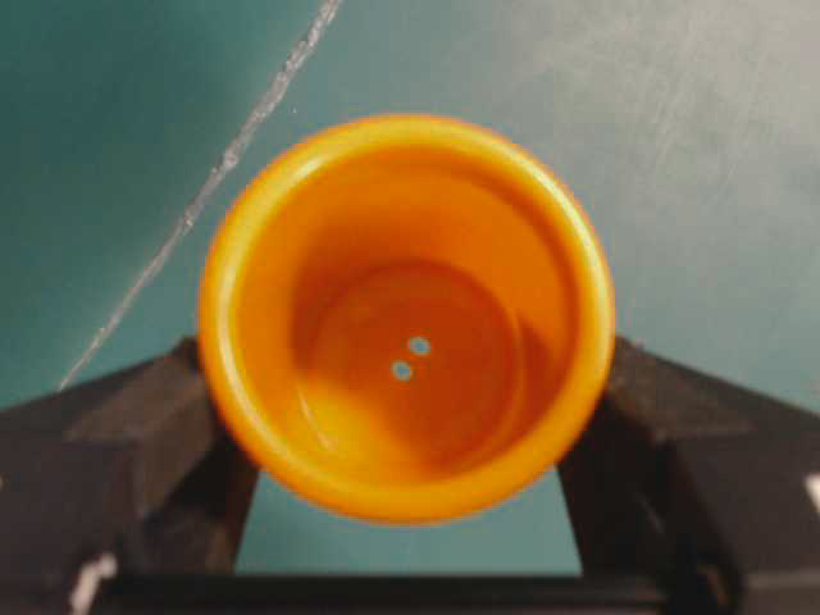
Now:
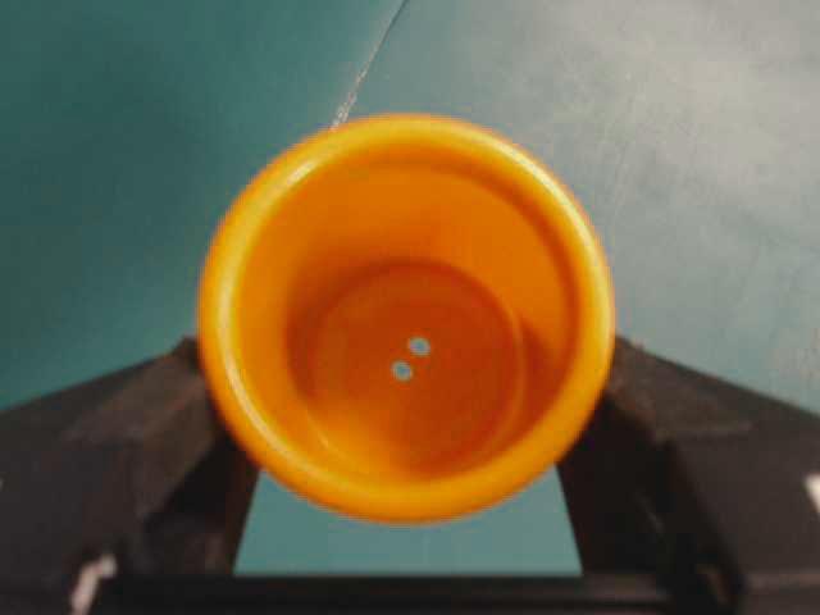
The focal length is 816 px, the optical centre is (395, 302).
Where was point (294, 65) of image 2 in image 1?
out of view
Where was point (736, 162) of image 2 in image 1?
[810, 102]
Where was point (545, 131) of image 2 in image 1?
[578, 52]
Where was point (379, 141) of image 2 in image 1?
moved
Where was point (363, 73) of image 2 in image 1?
out of view
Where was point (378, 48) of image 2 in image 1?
out of view
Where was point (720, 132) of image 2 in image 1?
[793, 65]
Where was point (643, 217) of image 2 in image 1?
[694, 166]
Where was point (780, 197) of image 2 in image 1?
out of view
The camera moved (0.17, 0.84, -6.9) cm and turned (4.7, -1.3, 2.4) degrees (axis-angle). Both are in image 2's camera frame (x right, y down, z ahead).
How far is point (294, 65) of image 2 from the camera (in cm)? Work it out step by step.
In image 1: out of view, so can't triangulate
Depth ≈ 37.4 cm
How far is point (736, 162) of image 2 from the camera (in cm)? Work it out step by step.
In image 1: (810, 102)
Lens distortion: small
Without the rotation = (810, 102) rotated by (-4.7, 1.3, -2.4) degrees = (819, 152)
Disparity in x = 819 - 736 = 83 px
Pixels from centre = 819 - 395 = 424 px
Depth = (focal length * move right - pixels from centre * move ahead) / disparity = (816 * 0.17 - 424 * (-6.9)) / 83 = (138.72 - (-2925.6)) / 83 = 3064.32 / 83 = 36.9 cm
